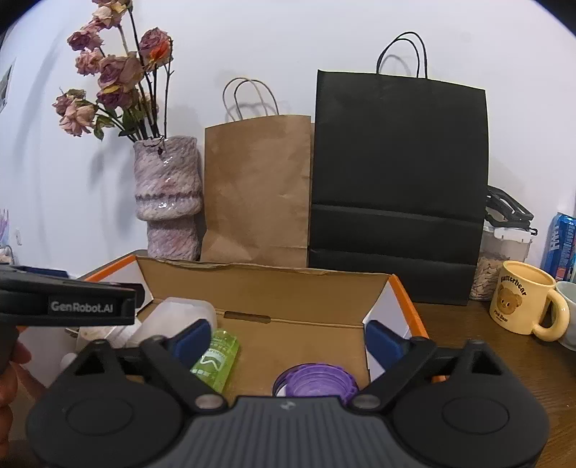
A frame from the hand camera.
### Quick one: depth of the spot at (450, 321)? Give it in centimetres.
30.8 cm

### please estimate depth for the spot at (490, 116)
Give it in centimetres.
33.4 cm

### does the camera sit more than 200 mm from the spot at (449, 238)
yes

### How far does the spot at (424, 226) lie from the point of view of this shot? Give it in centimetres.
33.4 cm

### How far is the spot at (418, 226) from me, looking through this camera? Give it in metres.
0.337 m

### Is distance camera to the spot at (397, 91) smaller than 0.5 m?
yes

